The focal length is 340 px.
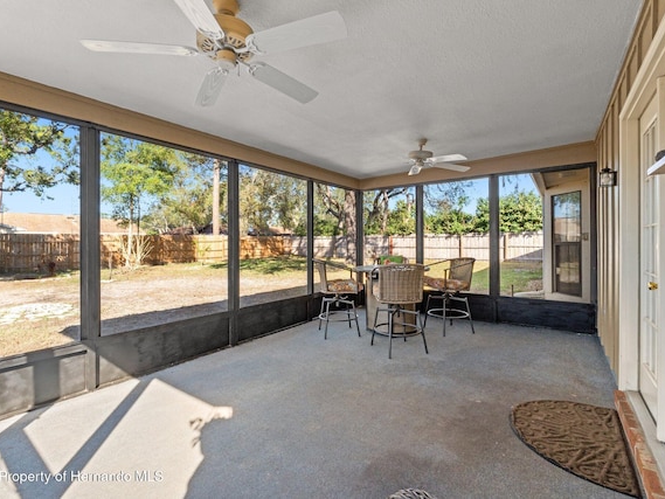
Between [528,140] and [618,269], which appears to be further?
[528,140]

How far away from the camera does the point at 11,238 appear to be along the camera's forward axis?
2557 mm

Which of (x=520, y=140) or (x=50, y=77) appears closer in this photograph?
(x=50, y=77)

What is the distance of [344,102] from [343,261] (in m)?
3.57

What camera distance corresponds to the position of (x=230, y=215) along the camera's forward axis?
13.5ft

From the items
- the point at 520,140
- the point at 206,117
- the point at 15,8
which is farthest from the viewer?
the point at 520,140

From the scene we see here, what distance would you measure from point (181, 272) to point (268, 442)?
231 centimetres

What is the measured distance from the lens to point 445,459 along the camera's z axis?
1.89m

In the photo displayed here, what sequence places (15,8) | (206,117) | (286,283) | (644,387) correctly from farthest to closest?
(286,283) > (206,117) > (644,387) > (15,8)

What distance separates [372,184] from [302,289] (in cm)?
245

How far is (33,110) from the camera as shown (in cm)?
258

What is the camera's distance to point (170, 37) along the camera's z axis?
2023 mm

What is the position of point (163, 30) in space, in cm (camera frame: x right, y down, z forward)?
(-99, -127, 195)

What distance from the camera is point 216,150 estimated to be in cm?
391

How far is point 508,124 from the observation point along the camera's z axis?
142 inches

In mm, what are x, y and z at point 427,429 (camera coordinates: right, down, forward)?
(603, 1149, 2185)

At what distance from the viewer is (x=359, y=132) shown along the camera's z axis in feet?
12.4

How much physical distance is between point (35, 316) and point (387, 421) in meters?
2.84

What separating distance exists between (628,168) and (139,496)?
11.8 feet

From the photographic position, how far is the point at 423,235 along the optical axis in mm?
5834

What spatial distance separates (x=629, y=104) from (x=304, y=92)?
2120mm

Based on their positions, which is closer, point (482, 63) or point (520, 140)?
point (482, 63)

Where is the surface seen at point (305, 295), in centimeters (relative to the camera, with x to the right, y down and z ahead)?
(-42, 71, 527)
